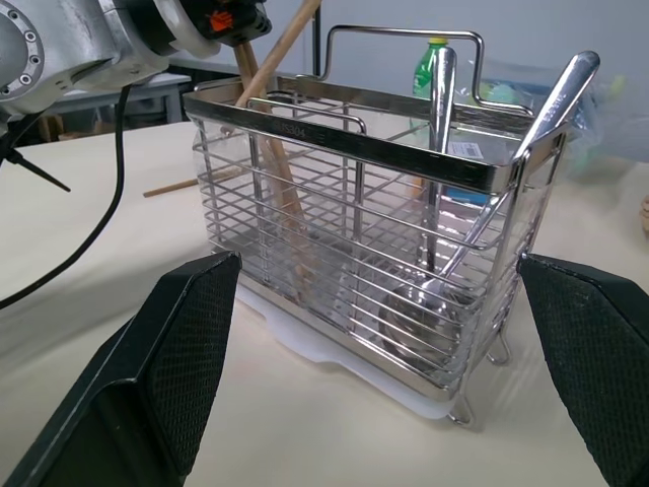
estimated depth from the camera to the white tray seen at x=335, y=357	24.4 cm.
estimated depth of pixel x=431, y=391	21.1 cm.
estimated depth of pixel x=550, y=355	8.6 cm.
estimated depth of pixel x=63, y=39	20.5 cm.
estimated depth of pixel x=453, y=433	20.4 cm.
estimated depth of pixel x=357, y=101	24.6 cm.
